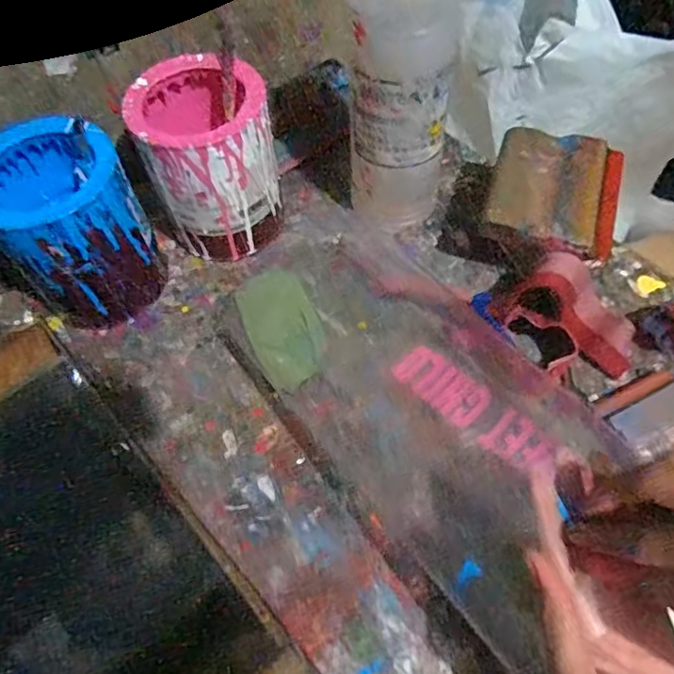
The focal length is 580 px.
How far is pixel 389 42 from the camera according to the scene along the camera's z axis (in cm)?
40.4

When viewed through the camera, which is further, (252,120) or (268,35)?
(268,35)

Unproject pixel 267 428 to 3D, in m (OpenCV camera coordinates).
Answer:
(-0.054, 0.072, 0.455)

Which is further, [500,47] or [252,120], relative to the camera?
[500,47]

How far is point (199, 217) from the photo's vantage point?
49.7 centimetres

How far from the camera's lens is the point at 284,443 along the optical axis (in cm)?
44.8

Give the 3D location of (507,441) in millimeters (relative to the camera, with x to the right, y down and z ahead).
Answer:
(127, 78, 432)

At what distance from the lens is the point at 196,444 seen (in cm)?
45.1

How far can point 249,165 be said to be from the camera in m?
0.466

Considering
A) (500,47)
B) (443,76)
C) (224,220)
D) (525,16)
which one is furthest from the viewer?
(525,16)

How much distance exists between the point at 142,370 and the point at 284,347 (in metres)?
0.121

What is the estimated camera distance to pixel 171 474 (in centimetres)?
44.0

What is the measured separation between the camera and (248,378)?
0.477 metres

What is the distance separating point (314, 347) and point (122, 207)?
7.30 inches

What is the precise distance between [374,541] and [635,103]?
0.655 meters

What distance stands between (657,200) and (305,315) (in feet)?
4.092

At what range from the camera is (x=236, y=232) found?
51.6 cm

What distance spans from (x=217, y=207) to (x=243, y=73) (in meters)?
0.107

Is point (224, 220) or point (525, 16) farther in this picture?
point (525, 16)

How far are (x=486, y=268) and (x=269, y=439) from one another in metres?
0.245

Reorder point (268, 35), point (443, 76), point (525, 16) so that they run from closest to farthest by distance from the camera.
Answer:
1. point (443, 76)
2. point (268, 35)
3. point (525, 16)

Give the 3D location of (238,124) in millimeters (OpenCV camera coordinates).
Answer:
(-74, -160, 439)

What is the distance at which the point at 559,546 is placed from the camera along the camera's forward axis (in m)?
0.307
